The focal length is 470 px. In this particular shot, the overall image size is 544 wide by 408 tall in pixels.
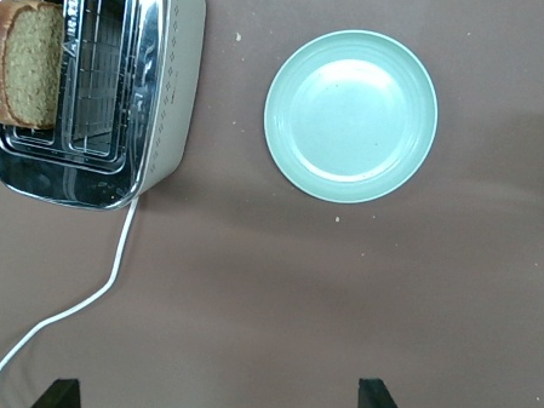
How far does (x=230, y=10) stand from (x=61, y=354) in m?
0.54

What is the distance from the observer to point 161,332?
657 mm

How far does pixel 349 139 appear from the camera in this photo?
57.3cm

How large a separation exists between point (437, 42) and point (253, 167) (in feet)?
0.85

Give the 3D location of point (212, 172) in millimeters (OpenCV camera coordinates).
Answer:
(-76, -40, 596)

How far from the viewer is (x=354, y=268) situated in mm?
620

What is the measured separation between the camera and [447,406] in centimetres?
66.6

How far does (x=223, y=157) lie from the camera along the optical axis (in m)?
0.59

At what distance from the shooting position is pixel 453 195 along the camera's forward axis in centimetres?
59.1

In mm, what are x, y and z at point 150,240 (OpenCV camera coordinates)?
(-163, 49, 623)

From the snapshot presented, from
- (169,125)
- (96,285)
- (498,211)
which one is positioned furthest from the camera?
(96,285)

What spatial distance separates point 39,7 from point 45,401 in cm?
35.1

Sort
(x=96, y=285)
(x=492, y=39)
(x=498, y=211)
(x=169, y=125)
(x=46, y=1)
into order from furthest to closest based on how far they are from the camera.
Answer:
(x=96, y=285), (x=498, y=211), (x=492, y=39), (x=169, y=125), (x=46, y=1)

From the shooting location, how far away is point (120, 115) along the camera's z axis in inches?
15.80

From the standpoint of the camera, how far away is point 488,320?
63.1cm

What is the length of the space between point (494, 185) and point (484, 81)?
0.415 ft

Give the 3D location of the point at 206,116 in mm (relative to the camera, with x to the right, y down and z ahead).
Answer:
(-81, -108, 579)

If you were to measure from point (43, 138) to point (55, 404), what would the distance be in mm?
336

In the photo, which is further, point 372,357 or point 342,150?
point 372,357

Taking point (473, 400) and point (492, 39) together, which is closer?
point (492, 39)

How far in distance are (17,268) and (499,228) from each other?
648mm

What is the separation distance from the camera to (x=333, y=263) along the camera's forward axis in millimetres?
620
